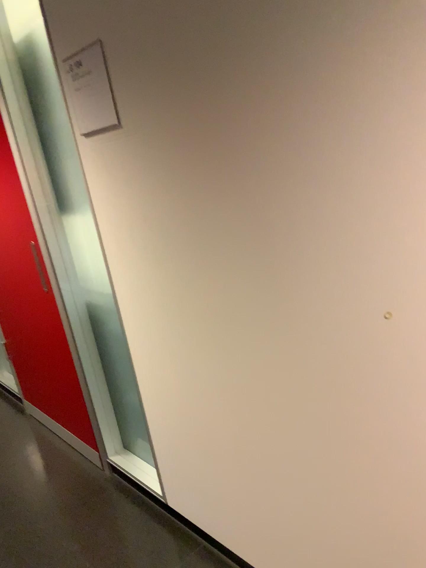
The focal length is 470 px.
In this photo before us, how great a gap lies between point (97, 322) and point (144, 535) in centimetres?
88

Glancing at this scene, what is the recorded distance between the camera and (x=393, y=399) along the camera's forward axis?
35.8 inches

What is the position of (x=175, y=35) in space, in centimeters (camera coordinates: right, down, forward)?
(-8, -53, 103)

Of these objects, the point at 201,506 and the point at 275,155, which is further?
the point at 201,506

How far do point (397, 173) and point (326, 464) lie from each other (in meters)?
0.70

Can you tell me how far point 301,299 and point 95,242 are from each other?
1.16m

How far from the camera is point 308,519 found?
123cm

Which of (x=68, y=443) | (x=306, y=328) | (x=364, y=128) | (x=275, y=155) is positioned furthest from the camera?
(x=68, y=443)

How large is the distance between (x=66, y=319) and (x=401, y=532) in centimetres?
152

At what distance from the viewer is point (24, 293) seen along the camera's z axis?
2449mm

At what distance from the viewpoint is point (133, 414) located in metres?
2.10

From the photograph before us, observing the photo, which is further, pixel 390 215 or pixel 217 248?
pixel 217 248

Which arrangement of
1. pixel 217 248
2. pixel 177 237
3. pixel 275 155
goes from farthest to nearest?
pixel 177 237
pixel 217 248
pixel 275 155

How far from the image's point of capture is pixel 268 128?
3.03 feet

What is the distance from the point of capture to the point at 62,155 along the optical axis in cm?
184

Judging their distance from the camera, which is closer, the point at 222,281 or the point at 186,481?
the point at 222,281

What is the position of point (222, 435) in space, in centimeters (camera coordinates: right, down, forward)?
(3, 47, 142)

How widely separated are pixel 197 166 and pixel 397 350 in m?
0.59

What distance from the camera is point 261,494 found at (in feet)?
4.47

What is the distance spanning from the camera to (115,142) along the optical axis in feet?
4.41

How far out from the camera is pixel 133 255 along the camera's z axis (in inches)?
58.4

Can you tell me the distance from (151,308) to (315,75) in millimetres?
902

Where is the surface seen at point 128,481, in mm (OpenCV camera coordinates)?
(-373, 912, 2109)
